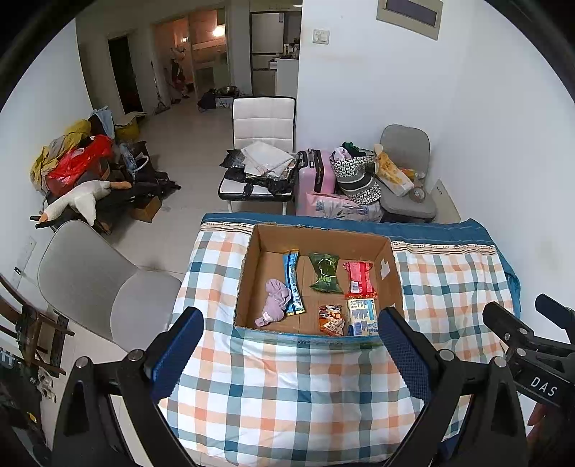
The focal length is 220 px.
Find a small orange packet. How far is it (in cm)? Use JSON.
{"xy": [331, 320], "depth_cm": 43.0}
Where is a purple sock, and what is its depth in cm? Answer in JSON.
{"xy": [275, 300], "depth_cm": 45.8}
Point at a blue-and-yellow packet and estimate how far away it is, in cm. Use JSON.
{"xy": [363, 316], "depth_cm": 43.5}
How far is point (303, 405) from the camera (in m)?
0.355
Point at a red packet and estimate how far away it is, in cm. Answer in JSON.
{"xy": [359, 280], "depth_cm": 51.0}
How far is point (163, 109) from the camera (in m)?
3.234
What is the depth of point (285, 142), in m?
1.298
